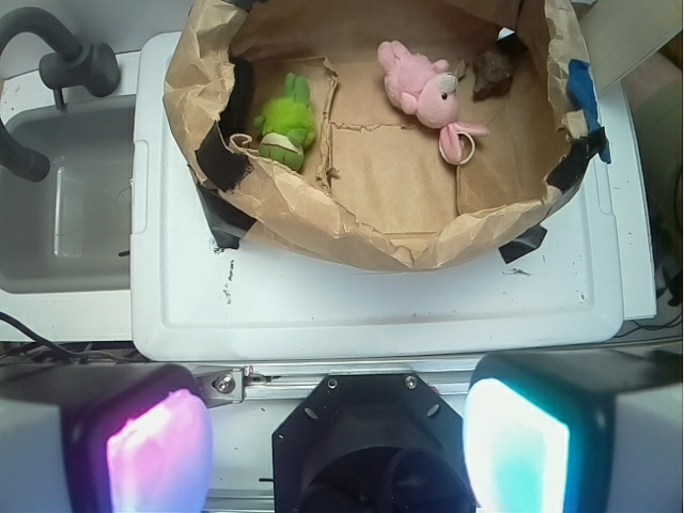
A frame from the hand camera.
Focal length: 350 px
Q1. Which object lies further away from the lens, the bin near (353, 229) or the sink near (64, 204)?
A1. The sink.

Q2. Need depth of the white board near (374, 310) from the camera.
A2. 281mm.

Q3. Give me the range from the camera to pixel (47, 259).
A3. 337mm.

